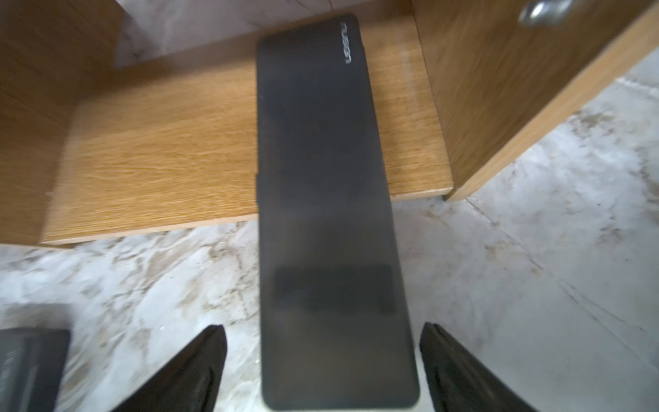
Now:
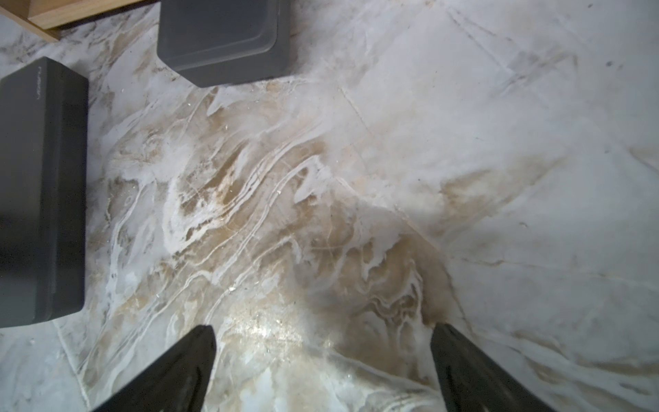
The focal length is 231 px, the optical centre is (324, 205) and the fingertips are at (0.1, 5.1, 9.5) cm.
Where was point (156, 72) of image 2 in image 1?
[208, 310]
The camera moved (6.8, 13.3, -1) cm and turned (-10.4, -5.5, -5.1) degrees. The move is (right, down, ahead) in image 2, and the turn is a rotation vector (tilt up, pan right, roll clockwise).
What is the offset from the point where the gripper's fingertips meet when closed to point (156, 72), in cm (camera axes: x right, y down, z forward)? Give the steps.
Match in image 1: (208, 310)
Lens distortion: small, but non-square pixels can throw off triangulation
Depth: about 19.0 cm
Right of the camera: about -13.9 cm
Down from the camera: about -10.2 cm
Offset = (right, down, depth) - fingertips = (-13.9, -10.2, 19.0) - (0.1, 5.1, 9.5) = (-14.0, -15.3, 9.5) cm
Is that point where the fingertips would close? no
